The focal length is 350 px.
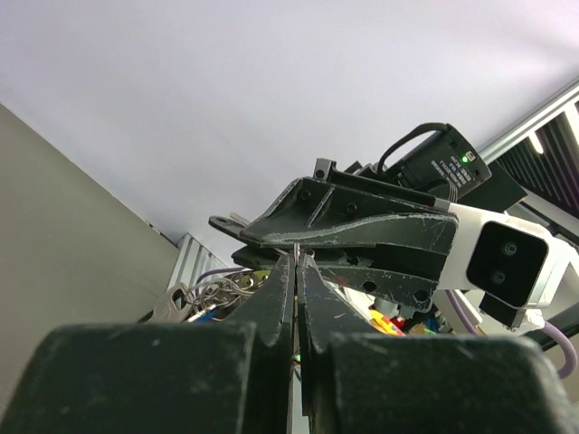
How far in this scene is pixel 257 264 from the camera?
164 mm

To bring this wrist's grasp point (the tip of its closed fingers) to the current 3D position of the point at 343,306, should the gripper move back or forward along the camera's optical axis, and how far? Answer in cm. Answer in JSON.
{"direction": "back", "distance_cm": 6.0}

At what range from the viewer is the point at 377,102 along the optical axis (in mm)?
720

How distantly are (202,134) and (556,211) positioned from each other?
13.557ft

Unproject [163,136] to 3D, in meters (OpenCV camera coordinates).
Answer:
(-0.262, -0.161, 0.704)

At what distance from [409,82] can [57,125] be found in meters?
0.690

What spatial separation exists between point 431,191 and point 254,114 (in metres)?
0.501

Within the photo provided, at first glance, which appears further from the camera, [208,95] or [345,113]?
[345,113]

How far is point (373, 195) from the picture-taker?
0.704ft

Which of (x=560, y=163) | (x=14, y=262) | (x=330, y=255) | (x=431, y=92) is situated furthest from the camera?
(x=560, y=163)

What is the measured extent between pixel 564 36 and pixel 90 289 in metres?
0.974

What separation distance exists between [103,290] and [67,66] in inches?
16.31

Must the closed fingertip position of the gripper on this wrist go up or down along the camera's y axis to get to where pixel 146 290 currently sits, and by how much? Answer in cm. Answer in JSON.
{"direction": "down", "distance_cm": 10.6}

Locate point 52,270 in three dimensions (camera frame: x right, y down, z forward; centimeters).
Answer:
(-33.3, 7.3, 48.1)

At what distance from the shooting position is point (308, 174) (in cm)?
77.6

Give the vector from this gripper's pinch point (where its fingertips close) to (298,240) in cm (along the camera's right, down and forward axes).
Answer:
(0.1, -0.8, 2.0)

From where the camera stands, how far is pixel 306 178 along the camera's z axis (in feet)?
0.742

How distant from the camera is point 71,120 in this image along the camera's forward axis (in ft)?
2.201

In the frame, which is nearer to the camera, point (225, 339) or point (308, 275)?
point (225, 339)

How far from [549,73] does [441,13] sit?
0.276m

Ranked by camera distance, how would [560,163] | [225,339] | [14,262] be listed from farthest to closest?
[560,163], [14,262], [225,339]

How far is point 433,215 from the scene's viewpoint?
19.8 cm

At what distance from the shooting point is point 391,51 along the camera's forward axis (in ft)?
2.224

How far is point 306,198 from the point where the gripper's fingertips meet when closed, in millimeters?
81

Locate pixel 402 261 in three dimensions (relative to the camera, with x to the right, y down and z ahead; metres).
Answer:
(0.065, 0.026, 0.211)

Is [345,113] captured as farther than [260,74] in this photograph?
Yes

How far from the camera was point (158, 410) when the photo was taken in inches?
1.16
